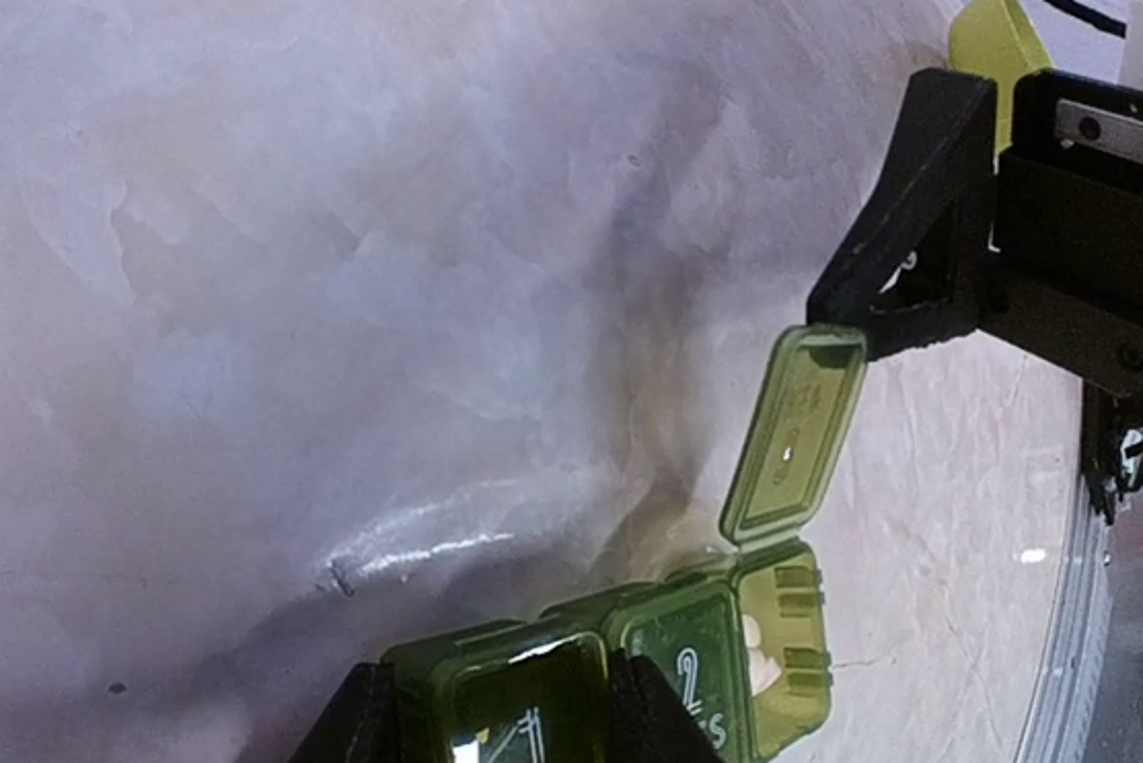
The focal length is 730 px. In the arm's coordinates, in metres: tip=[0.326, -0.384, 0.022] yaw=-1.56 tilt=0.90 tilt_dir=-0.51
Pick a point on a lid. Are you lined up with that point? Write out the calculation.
Lid: at (815, 369)
Where the gripper would land if lowered straight down: (500, 689)
Gap right in the image ≈ 0.053 m
Gap up in the image ≈ 0.047 m
Image right, in the arm's axes = (cos(yaw), sin(yaw)) = (cos(-1.56), sin(-1.56)) = (0.011, -1.000)
Image up, in the arm's axes = (-sin(yaw), cos(yaw)) = (1.000, 0.011)
Move = gap right × image right + gap up × image up = 0.053 × (0.011, -1.000) + 0.047 × (1.000, 0.011) = (0.048, -0.052) m
Goal = tip + move = (0.326, -0.384) + (0.048, -0.052) = (0.374, -0.436) m
Length of the move = √(0.048² + (-0.052)²) = 0.071 m
Lined up (within 0.02 m)? 0.071 ≥ 0.02, so no
